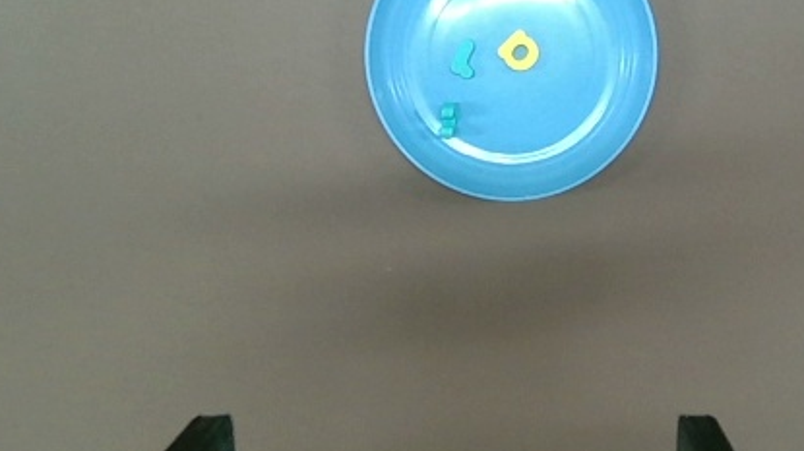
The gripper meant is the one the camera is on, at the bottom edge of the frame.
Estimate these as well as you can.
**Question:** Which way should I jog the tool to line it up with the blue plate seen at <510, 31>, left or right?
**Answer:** right

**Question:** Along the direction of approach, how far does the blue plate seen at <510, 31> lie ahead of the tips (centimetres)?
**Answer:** ~36.9 cm

